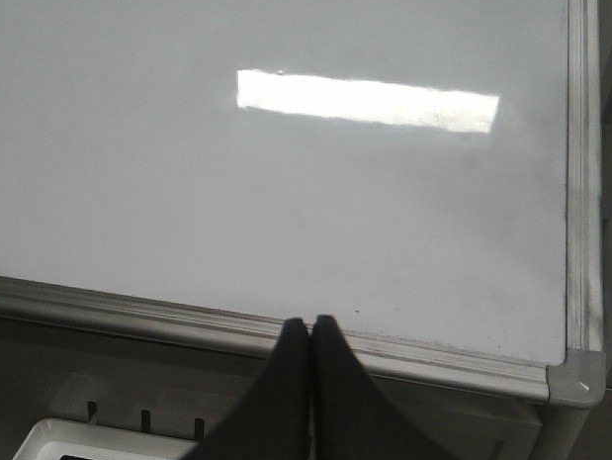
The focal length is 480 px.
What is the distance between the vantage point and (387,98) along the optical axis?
0.311 meters

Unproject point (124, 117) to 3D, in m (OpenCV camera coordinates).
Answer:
(-0.114, -0.071, 0.305)

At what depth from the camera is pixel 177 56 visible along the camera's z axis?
31.5cm

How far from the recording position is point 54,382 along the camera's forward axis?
1.169ft

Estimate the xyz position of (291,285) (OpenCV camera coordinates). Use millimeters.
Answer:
(-9, 32, 282)

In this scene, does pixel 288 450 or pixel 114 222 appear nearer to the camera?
pixel 288 450

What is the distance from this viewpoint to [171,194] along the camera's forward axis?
293 millimetres

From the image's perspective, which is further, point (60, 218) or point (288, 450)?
point (60, 218)

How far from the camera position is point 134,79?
31.1 cm

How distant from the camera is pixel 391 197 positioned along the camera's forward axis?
29.5 cm

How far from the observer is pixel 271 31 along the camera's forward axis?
32.1 centimetres

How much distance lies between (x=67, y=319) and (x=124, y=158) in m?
0.099

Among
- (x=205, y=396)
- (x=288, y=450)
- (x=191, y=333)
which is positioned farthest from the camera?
(x=205, y=396)

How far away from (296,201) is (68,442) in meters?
0.263

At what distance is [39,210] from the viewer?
0.952 feet

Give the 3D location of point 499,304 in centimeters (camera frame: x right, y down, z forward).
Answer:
(11.2, 4.3, 28.0)

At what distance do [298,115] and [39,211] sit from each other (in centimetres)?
16.6

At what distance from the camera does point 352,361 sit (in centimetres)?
9.1

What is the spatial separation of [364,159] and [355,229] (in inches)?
1.77

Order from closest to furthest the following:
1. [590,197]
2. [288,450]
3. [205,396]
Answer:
[288,450]
[590,197]
[205,396]

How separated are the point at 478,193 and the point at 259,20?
18.2cm

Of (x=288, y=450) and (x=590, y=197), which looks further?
(x=590, y=197)

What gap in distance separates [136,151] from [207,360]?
0.442 feet
